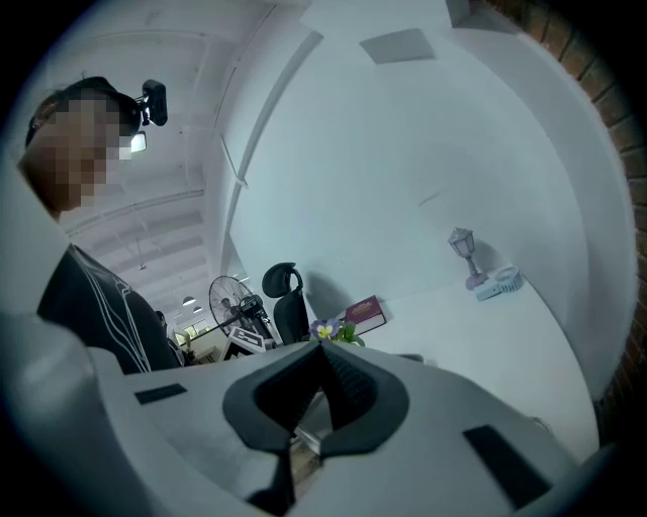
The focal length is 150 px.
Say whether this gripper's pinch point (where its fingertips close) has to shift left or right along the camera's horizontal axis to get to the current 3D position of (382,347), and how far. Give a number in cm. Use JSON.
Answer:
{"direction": "right", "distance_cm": 16.2}

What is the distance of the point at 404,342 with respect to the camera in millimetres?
334

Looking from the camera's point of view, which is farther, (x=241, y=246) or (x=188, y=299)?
(x=188, y=299)

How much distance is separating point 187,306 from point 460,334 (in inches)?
269.52

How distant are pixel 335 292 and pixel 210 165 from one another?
7.617 ft

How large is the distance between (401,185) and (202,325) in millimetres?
6804

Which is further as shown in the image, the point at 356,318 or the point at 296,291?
the point at 296,291

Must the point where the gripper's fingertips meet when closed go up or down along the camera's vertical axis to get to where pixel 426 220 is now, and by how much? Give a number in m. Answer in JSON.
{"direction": "up", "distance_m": 0.187}

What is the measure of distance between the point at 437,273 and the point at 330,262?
19.66 inches

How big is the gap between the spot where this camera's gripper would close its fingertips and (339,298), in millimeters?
763

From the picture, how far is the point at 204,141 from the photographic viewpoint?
1400 mm

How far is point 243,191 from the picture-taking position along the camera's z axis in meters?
1.249

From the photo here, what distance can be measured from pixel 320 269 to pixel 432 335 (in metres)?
0.647

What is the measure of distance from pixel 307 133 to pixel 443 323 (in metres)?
0.927

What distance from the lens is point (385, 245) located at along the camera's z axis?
1.895ft

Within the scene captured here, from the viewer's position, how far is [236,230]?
1.653 metres

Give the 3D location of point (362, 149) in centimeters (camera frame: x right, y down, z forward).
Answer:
(14.4, -42.5, 50.3)

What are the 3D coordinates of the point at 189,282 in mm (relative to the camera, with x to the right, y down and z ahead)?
(-4527, 724, 4125)

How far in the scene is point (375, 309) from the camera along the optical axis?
51.9cm

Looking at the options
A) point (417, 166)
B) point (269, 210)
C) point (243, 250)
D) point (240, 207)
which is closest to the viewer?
point (417, 166)

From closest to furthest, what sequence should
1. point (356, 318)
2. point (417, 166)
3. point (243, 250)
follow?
1. point (417, 166)
2. point (356, 318)
3. point (243, 250)

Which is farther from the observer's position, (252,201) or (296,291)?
(252,201)

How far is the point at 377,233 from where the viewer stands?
58.4 cm

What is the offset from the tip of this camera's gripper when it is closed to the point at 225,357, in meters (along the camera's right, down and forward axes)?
(-0.134, 0.087, 0.069)

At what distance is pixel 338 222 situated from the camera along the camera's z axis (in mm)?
693

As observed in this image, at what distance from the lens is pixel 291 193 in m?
0.833

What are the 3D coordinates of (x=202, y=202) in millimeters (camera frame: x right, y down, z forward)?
(-2420, -1158, 2458)
